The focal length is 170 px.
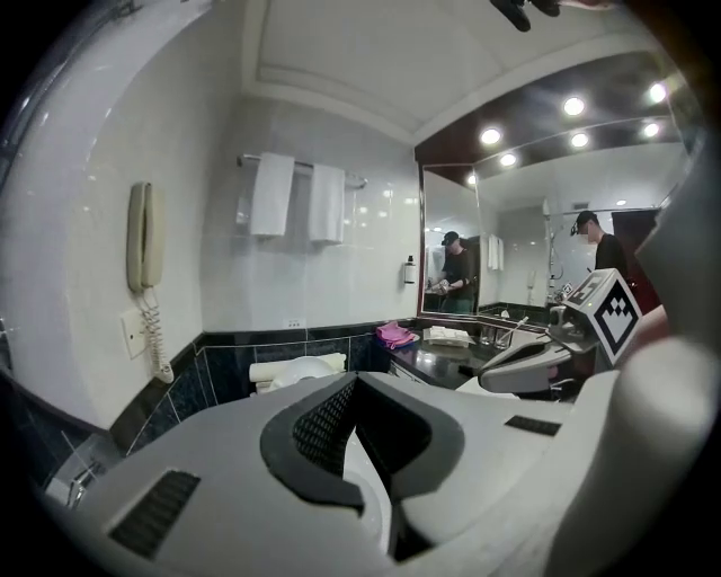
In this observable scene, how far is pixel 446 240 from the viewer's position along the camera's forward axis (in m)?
1.02

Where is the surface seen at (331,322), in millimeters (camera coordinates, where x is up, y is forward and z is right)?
(-184, 822, -127)

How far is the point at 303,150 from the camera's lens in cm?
68.8

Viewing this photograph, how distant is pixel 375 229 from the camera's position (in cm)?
89.8

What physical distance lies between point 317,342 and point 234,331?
1.237 feet

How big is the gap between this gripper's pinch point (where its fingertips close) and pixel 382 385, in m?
0.02

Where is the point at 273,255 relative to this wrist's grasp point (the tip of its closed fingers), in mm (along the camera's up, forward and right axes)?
(184, 571, -370)

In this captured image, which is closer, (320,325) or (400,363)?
(400,363)

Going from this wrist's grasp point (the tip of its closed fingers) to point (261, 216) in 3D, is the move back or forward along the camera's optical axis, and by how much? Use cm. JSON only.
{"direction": "forward", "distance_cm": 45.9}

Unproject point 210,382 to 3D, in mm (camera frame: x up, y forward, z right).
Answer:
(-439, 561, -666)

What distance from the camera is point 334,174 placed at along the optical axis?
689 millimetres

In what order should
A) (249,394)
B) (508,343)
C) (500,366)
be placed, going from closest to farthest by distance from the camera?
(500,366) < (249,394) < (508,343)

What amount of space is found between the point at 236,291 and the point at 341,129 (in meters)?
1.01

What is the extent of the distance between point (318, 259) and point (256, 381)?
598mm

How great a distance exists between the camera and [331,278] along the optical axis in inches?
31.75

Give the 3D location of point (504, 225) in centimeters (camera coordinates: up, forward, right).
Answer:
(38.1, 85.3, 93.3)

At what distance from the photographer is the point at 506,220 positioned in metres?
0.84

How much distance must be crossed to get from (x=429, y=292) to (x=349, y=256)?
0.59 meters

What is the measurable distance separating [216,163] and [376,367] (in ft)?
4.18

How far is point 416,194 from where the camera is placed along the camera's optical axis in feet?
3.36

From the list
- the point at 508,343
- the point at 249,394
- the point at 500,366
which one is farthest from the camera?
the point at 508,343

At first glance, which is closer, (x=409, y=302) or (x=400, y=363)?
(x=400, y=363)

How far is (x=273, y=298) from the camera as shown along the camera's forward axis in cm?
69.3

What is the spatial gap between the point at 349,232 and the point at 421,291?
0.59m

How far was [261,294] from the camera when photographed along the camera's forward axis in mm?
672

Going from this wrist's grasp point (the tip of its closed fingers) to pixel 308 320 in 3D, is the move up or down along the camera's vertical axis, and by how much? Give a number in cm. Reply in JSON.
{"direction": "down", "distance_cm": 11.0}

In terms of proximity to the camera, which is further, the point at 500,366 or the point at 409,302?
the point at 409,302
